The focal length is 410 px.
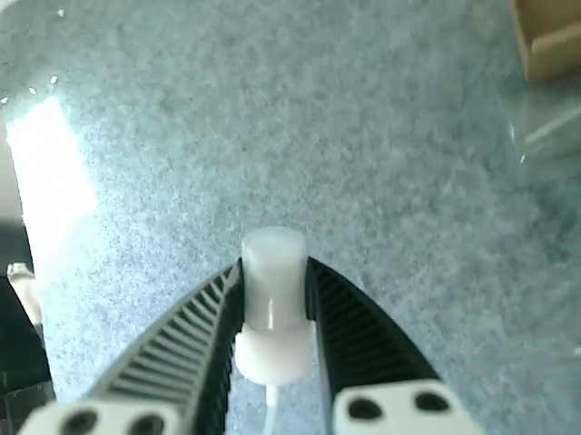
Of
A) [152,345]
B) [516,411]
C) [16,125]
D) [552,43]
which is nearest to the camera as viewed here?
[152,345]

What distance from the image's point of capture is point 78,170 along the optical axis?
415 millimetres

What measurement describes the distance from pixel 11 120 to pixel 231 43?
1.063 feet

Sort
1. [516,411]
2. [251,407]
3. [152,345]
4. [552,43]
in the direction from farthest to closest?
1. [251,407]
2. [516,411]
3. [552,43]
4. [152,345]

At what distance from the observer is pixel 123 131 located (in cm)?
38.1

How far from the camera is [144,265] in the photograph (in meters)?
0.364

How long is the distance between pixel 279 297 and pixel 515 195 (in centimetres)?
16.0

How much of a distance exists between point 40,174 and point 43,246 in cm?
7.8

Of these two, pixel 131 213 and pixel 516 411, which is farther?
pixel 131 213

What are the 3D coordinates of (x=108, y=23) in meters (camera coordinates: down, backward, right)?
(-0.189, -0.393, -0.173)

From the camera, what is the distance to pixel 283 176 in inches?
11.57

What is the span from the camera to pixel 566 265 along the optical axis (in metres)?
0.210

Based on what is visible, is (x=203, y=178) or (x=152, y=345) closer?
(x=152, y=345)

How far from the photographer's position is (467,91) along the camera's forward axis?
0.234 m

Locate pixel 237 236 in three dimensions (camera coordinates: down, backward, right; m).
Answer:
(0.013, -0.314, -0.040)

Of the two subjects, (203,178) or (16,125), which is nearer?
(203,178)

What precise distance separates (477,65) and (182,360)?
0.737ft

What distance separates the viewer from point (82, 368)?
40.4cm

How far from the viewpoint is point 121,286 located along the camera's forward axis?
1.242 ft

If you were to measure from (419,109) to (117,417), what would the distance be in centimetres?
22.9

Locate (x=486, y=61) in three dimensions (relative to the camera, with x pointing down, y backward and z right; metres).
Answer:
(-0.089, -0.229, 0.109)

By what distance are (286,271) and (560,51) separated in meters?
0.155

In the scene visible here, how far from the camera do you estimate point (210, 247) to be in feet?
1.072
